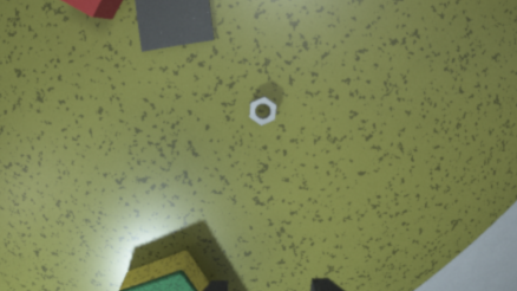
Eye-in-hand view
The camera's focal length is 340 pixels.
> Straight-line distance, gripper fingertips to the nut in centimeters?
12.9
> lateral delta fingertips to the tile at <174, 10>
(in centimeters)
left by 5.0
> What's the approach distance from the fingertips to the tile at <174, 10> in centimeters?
12.8
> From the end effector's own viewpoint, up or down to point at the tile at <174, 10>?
up
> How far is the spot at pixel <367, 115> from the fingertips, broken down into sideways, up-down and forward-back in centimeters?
right by 7.9; up by 3.2; forward by 13.1
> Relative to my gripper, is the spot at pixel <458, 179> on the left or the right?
right
